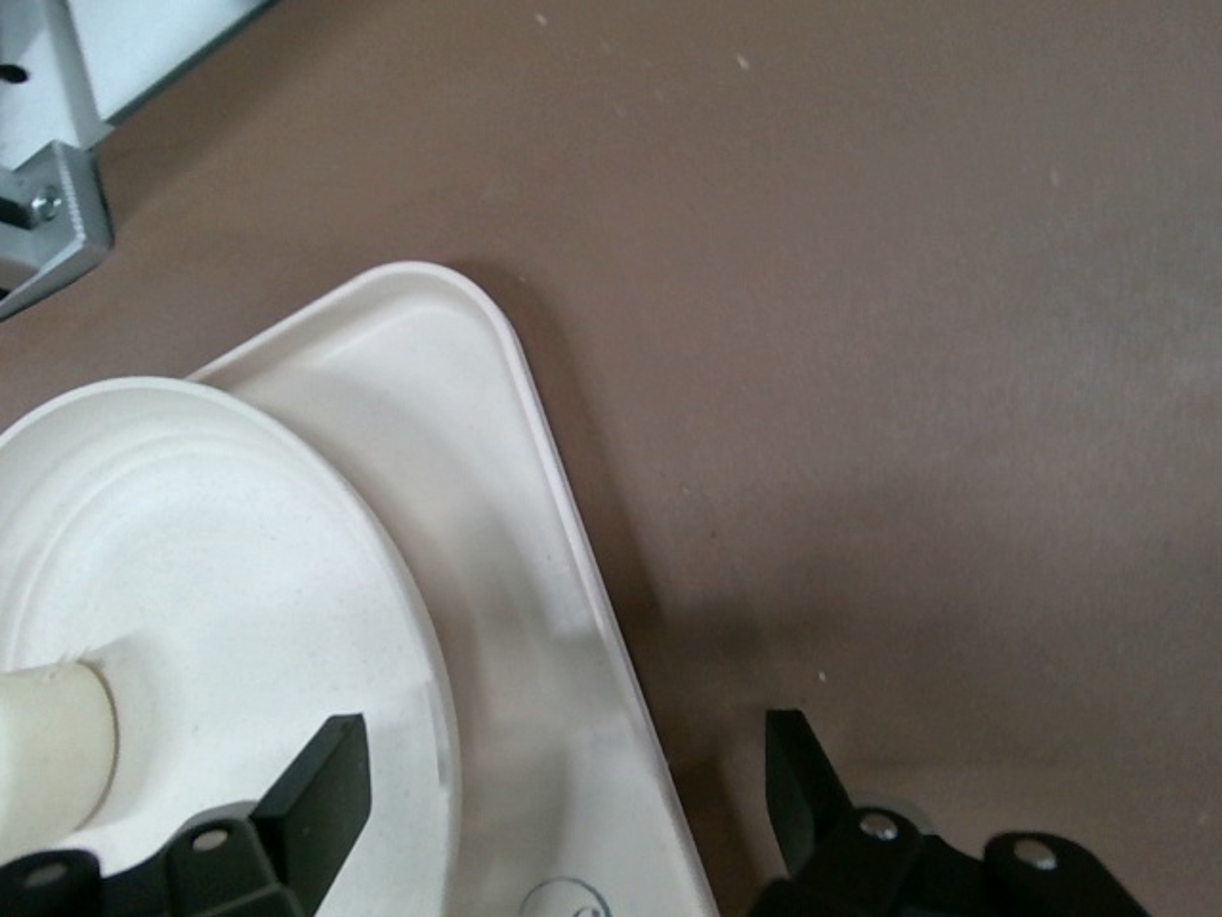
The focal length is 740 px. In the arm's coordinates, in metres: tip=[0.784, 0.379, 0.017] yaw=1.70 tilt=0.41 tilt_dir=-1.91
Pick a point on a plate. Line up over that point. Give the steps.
Plate: pixel (212, 575)
Spot straight below the gripper: (586, 717)
Gap right in the image ≈ -0.116 m
Gap up in the image ≈ 0.030 m
Image right, in the arm's axes = (cos(yaw), sin(yaw)) = (cos(1.70), sin(1.70)) = (-0.129, 0.992)
Image up, in the arm's axes = (-sin(yaw), cos(yaw)) = (-0.992, -0.129)
Move = gap right · image right + gap up · image up = -0.116 · (-0.129, 0.992) + 0.030 · (-0.992, -0.129) = (-0.015, -0.119) m
Goal = tip + move = (0.784, 0.379) + (-0.015, -0.119) = (0.769, 0.260) m
Length of the move = √((-0.015)² + (-0.119)²) = 0.120 m
Lined up already (within 0.02 m)? 0.120 ≥ 0.02, so no
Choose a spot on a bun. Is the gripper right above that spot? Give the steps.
Bun: pixel (48, 747)
Spot straight below the gripper: (586, 717)
Gap right in the image ≈ -0.156 m
Gap up in the image ≈ -0.017 m
Image right, in the arm's axes = (cos(yaw), sin(yaw)) = (cos(1.70), sin(1.70)) = (-0.129, 0.992)
Image up, in the arm's axes = (-sin(yaw), cos(yaw)) = (-0.992, -0.129)
Move = gap right · image right + gap up · image up = -0.156 · (-0.129, 0.992) + (-0.017) · (-0.992, -0.129) = (0.037, -0.153) m
Goal = tip + move = (0.784, 0.379) + (0.037, -0.153) = (0.821, 0.226) m
Length of the move = √(0.037² + (-0.153)²) = 0.157 m
Lined up (within 0.02 m)? 0.157 ≥ 0.02, so no
